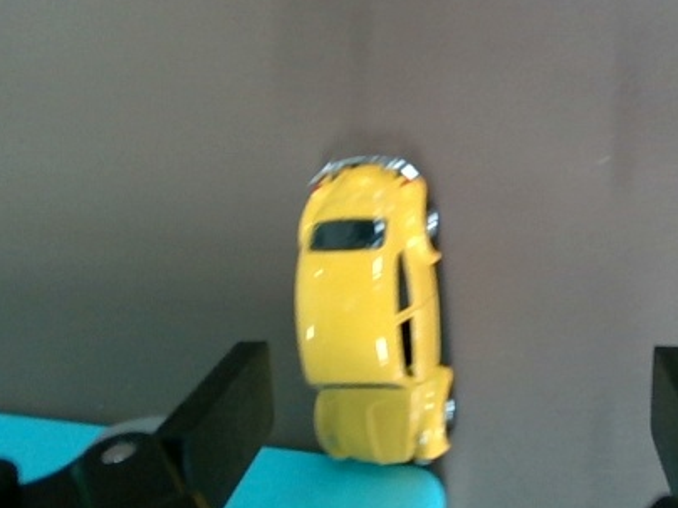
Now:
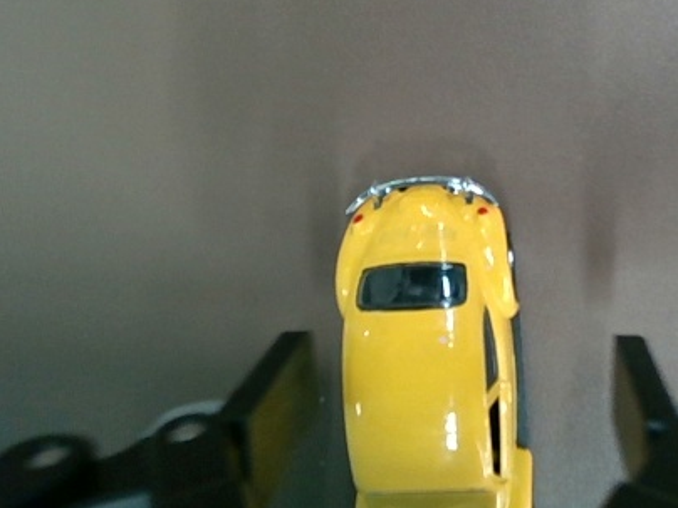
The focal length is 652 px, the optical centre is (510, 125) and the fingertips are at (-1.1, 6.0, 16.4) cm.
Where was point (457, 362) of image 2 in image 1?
[377, 290]
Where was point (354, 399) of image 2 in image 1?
[306, 316]
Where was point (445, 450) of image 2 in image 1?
[370, 355]
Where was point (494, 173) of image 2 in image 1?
[423, 155]
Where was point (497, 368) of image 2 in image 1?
[411, 296]
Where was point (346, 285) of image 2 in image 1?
[303, 234]
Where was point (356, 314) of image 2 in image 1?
[307, 254]
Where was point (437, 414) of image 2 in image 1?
[365, 331]
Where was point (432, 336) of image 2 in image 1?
[360, 270]
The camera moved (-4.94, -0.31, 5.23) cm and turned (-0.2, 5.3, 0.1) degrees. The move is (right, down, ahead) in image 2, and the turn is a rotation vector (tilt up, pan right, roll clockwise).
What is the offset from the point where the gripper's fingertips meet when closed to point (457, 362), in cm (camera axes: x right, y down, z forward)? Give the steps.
Match in image 1: (377, 290)
Lens distortion: small
Without the rotation = (377, 290) rotated by (0.2, -5.3, -0.1) degrees = (313, 292)
Disparity in x = 313 - 457 = -144 px
Pixels from centre = 313 - 510 = -197 px
Depth = (focal length * move right - pixels from centre * move ahead) / disparity = (652 * (-4.94) - (-197) * 5.23) / (-144) = (-3220.88 - (-1030.31)) / (-144) = -2190.57 / (-144) = 15.2 cm
Right of the camera = (x - centre x) * depth / focal length = (457 - 510) * 15.2 / 652 = -1.2 cm
Down from the camera = (y - centre y) * depth / focal length = (362 - 125) * 15.2 / 652 = 5.5 cm
Offset = (right, down, depth) - fingertips = (-1.2, 5.5, 15.2) - (-1.1, 6.0, 16.4) = (-0.1, -0.5, -1.2) cm
Would closing now pinch that exact spot? yes
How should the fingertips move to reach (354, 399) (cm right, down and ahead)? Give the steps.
Match in image 1: (306, 316)
Lens distortion: small
Without the rotation = (306, 316) rotated by (0.2, -5.3, -0.1) degrees = (238, 320)
Disparity in x = 238 - 354 = -116 px
Pixels from centre = 238 - 510 = -272 px
Depth = (focal length * move right - pixels from centre * move ahead) / disparity = (652 * (-4.94) - (-272) * 5.23) / (-116) = (-3220.88 - (-1422.56)) / (-116) = -1798.32 / (-116) = 15.5 cm
Right of the camera = (x - centre x) * depth / focal length = (354 - 510) * 15.5 / 652 = -3.7 cm
Down from the camera = (y - centre y) * depth / focal length = (399 - 125) * 15.5 / 652 = 6.5 cm
Offset = (right, down, depth) - fingertips = (-3.7, 6.5, 15.5) - (-1.1, 6.0, 16.4) = (-2.6, 0.5, -0.9) cm
Would closing now pinch that exact spot? maybe
